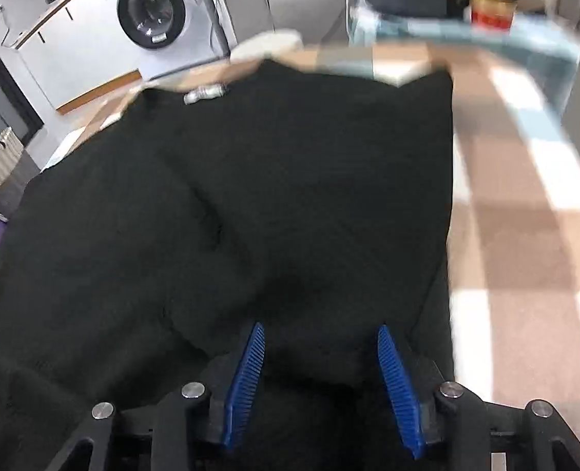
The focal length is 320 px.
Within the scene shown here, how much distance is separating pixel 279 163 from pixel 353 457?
185 millimetres

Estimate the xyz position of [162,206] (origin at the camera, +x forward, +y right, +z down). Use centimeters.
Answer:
(23.6, -10.0, -2.4)

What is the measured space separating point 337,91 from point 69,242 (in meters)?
0.285

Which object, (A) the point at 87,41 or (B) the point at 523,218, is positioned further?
(A) the point at 87,41

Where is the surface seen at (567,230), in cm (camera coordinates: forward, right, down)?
(15.5, 18.8, -0.7)

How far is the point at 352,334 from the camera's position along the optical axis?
134 millimetres

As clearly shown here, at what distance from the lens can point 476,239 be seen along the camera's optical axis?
0.174 metres

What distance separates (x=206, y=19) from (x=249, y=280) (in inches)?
82.03

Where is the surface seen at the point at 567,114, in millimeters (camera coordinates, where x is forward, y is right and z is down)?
(495, 650, -310)

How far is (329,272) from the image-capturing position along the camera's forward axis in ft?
0.510

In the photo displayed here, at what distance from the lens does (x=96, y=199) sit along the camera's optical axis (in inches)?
10.90

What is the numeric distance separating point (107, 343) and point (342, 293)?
0.145 m

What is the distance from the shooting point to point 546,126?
0.213m

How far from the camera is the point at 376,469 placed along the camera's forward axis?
99 millimetres

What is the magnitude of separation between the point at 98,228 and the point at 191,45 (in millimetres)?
2049

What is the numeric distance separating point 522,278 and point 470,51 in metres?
0.333

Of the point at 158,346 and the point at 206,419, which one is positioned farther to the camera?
the point at 158,346

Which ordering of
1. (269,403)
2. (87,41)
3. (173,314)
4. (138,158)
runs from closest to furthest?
1. (269,403)
2. (173,314)
3. (138,158)
4. (87,41)

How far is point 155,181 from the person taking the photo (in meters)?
0.263

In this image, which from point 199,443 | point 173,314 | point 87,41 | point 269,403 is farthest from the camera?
point 87,41

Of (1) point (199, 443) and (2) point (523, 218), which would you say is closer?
(1) point (199, 443)

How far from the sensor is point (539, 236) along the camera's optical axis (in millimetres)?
160

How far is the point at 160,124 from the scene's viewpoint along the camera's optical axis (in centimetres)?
34.4
